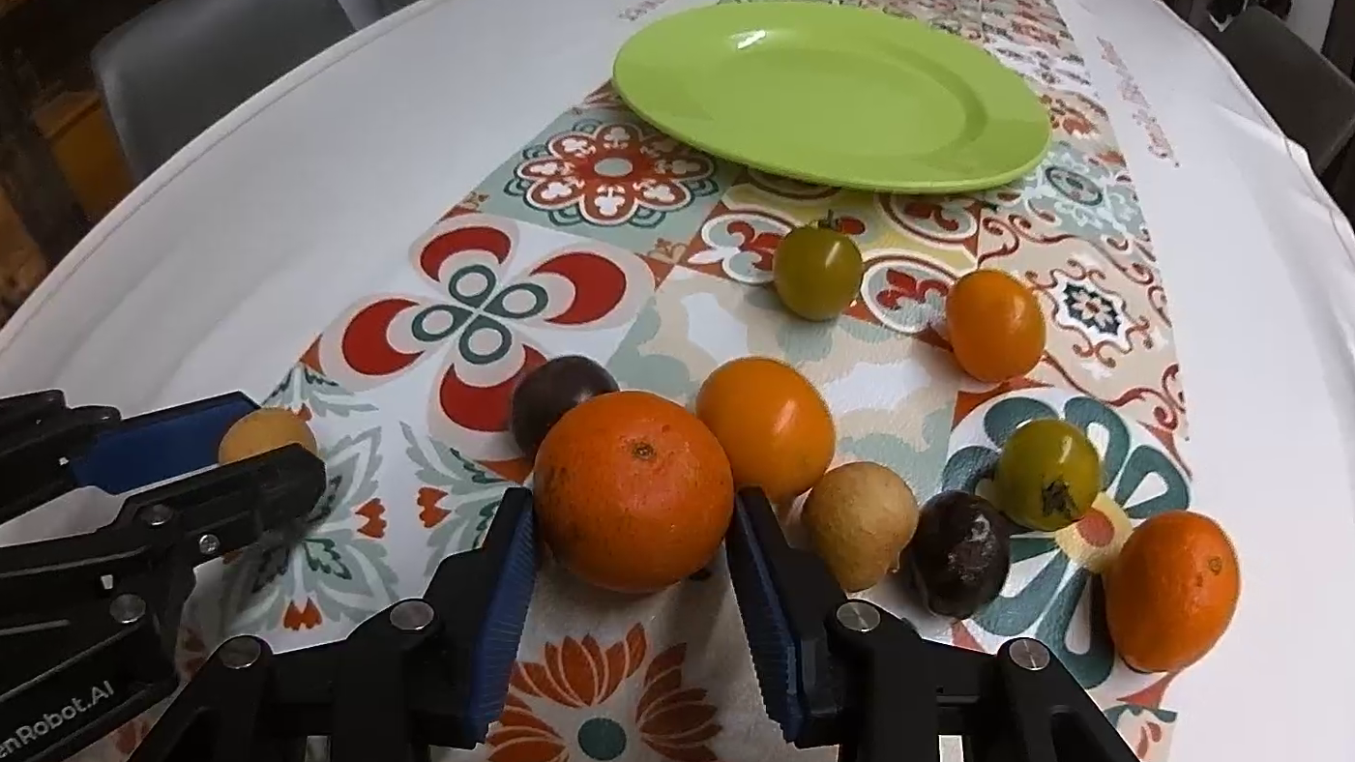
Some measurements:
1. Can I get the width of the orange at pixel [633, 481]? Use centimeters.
It's about 3.7 cm across.
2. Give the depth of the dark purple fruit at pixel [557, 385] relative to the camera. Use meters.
I'd estimate 0.141 m.
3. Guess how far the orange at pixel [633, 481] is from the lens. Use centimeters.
Somewhere near 10.2 cm.
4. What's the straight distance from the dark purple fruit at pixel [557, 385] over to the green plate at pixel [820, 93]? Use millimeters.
My estimate is 218 mm.
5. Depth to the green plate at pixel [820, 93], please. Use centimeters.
That's 27.1 cm.
